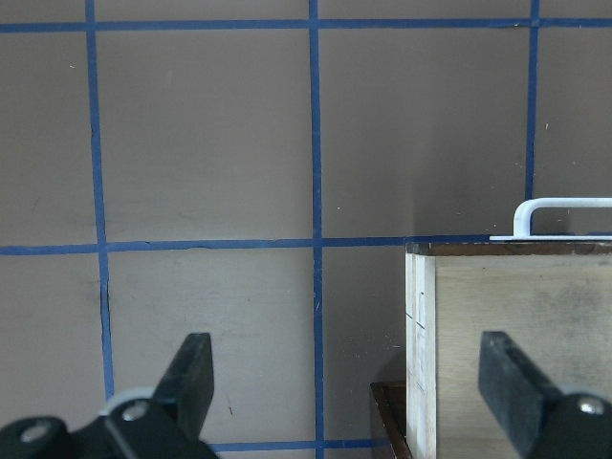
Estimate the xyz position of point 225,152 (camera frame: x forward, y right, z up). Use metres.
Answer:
(0.489, -0.096, 0.083)

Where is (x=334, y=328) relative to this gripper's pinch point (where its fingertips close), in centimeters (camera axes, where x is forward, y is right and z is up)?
(34.9, 1.2, -7.5)

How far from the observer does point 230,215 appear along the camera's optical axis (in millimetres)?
494

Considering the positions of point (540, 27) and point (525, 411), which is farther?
point (540, 27)

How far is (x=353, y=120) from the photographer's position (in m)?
0.490

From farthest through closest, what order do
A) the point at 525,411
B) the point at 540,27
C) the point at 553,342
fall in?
the point at 540,27, the point at 553,342, the point at 525,411

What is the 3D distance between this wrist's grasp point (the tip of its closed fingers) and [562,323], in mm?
316

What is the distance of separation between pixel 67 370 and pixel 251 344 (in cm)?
21.0

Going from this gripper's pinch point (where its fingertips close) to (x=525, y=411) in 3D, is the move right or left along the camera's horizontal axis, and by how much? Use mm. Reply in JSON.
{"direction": "right", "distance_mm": 41}

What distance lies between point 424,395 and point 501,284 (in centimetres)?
12.1

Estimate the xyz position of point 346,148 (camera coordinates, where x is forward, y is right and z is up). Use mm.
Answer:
(493, 37, 88)

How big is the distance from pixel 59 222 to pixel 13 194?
5.7cm

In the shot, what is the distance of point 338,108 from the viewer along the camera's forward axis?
489 millimetres

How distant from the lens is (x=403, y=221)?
0.501 metres

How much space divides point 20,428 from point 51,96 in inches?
18.97

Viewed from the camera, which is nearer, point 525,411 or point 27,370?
point 525,411

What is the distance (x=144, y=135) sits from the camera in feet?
1.590

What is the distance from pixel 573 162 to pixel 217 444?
517mm

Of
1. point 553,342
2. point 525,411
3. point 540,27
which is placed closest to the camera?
point 525,411

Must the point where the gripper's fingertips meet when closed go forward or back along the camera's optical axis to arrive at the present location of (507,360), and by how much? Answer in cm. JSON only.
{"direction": "back", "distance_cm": 3.8}

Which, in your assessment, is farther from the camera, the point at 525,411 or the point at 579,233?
the point at 579,233

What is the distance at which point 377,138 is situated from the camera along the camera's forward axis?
0.493 metres

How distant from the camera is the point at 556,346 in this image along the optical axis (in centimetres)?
39.2

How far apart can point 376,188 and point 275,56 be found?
0.590 ft

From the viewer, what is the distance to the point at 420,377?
0.359 metres

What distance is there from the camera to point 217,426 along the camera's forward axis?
1.683ft

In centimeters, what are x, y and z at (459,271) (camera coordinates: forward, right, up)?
(39.3, 12.8, -3.7)
